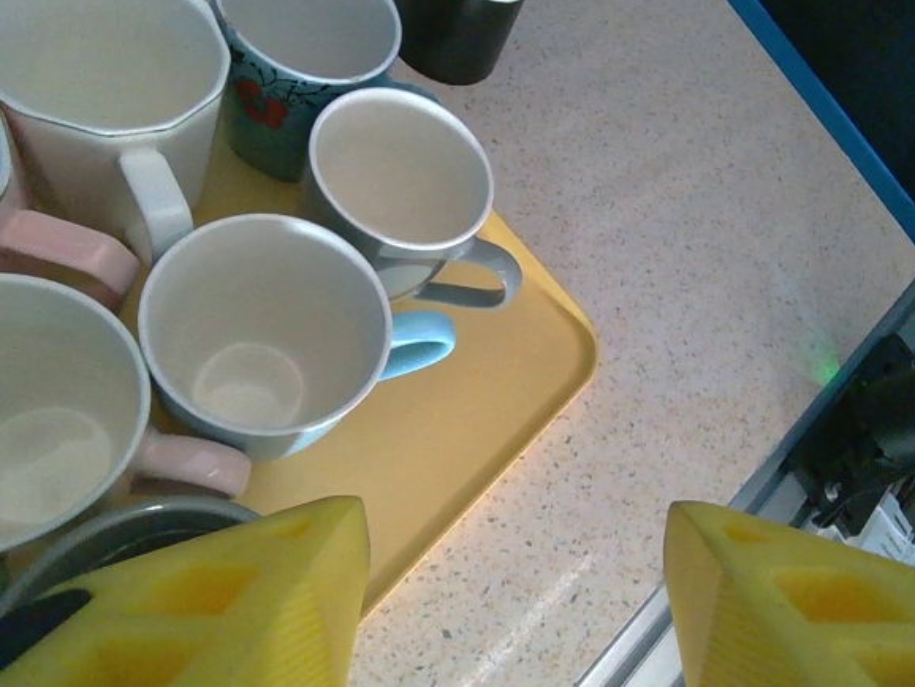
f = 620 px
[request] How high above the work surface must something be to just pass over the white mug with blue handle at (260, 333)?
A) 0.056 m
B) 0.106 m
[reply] B) 0.106 m
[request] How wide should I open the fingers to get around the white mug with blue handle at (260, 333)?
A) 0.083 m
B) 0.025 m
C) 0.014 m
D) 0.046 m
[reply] A) 0.083 m
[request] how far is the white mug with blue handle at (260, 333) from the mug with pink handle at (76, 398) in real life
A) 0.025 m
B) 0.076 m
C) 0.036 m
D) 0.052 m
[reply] B) 0.076 m
